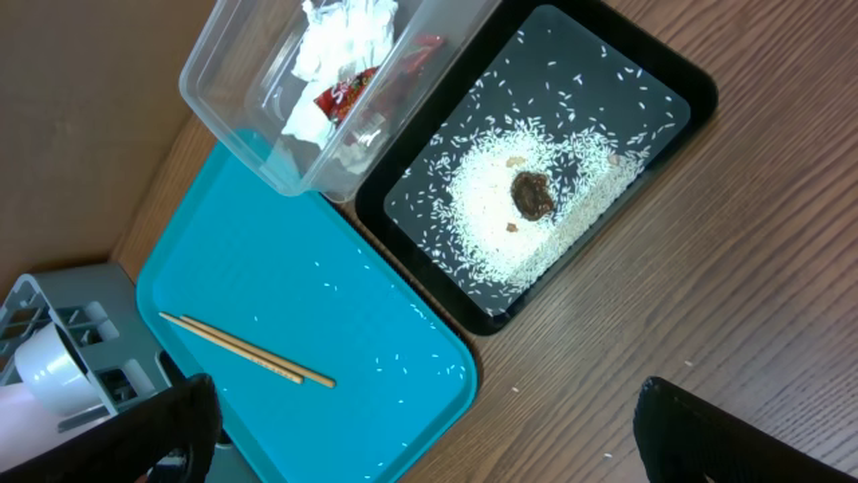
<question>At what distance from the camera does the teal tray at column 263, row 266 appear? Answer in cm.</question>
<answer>around 51.2 centimeters</answer>
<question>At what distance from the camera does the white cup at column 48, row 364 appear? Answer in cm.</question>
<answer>around 47.9 centimeters</answer>
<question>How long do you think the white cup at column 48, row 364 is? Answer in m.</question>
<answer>around 0.100 meters</answer>
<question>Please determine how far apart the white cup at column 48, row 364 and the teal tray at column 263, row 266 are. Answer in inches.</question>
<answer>around 10.0 inches</answer>
